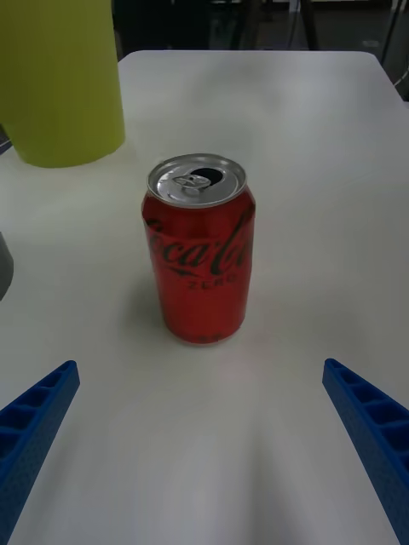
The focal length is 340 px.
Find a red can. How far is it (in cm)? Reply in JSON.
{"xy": [199, 226], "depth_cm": 17.1}
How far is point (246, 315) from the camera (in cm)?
27.0
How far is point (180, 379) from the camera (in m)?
0.23
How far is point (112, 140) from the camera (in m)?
0.48
